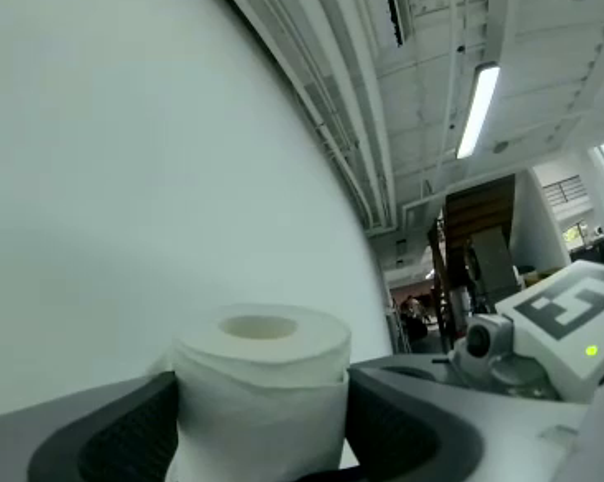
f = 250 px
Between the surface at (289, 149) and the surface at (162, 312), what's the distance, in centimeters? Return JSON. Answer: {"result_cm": 93.8}
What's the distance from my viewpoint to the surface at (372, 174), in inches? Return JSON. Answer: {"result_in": 93.3}
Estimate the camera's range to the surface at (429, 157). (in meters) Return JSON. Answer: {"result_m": 2.911}
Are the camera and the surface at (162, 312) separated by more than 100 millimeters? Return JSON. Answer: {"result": true}
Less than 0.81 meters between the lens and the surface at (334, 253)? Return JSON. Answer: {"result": false}
